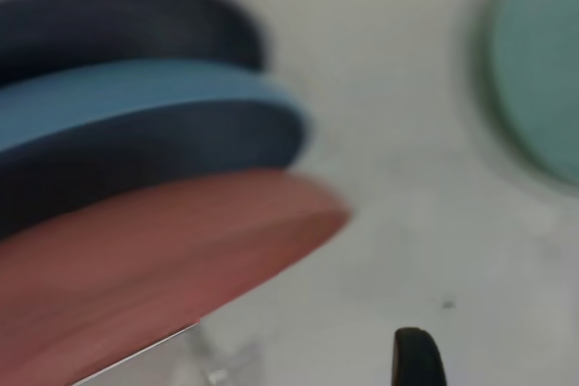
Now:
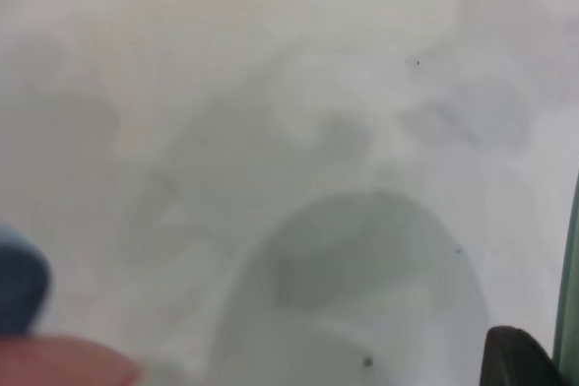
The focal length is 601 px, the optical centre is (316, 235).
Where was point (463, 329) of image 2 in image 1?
[529, 305]
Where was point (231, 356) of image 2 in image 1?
[352, 278]
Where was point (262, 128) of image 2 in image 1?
[404, 115]
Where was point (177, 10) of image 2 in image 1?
[360, 15]
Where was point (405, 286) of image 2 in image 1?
[490, 260]
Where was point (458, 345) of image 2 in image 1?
[523, 315]
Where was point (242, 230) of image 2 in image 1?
[376, 189]
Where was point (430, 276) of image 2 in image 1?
[512, 257]
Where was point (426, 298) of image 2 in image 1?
[505, 274]
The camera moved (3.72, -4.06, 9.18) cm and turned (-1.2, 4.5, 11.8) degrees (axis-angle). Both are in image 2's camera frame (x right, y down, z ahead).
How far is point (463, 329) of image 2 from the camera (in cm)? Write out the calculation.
Match in image 1: (529, 305)
Lens distortion: small
Corrected for the turn = (529, 305) rotated by (1.2, -4.5, -11.8) degrees = (485, 252)
Disparity in y = 252 - 329 = -77 px
Pixels from centre = 252 - 235 = 17 px
Depth = (focal length * move down - pixels from centre * move ahead) / disparity = (601 * (-4.06) - 17 * 9.18) / (-77) = (-2440.06 - 156.06) / (-77) = -2596.12 / (-77) = 33.7 cm
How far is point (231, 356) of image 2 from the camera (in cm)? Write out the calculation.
Match in image 1: (352, 278)
Lens distortion: small
Corrected for the turn = (352, 278) rotated by (1.2, -4.5, -11.8) degrees = (312, 262)
Disparity in y = 262 - 356 = -94 px
Pixels from centre = 262 - 235 = 27 px
Depth = (focal length * move down - pixels from centre * move ahead) / disparity = (601 * (-4.06) - 27 * 9.18) / (-94) = (-2440.06 - 247.86) / (-94) = -2687.92 / (-94) = 28.6 cm
